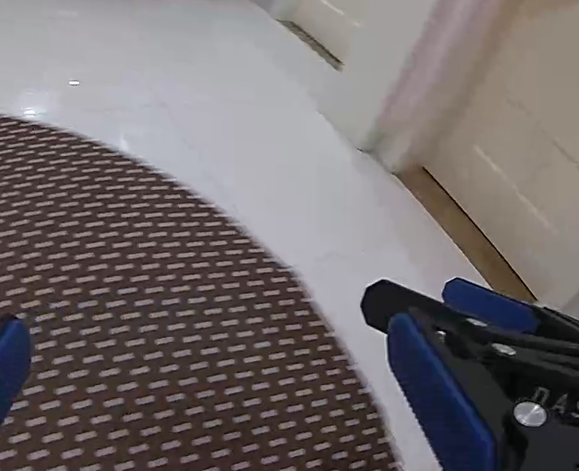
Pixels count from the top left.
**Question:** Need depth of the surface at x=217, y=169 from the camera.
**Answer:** Roughly 151.9 centimeters from the viewpoint.

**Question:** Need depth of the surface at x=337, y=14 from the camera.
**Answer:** Roughly 248.6 centimeters from the viewpoint.

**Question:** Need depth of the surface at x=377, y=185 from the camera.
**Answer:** Roughly 182.9 centimeters from the viewpoint.

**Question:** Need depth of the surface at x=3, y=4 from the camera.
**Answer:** Roughly 175.1 centimeters from the viewpoint.

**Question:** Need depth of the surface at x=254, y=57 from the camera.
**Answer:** Roughly 222.1 centimeters from the viewpoint.

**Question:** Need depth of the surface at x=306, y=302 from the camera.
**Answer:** Roughly 29.9 centimeters from the viewpoint.

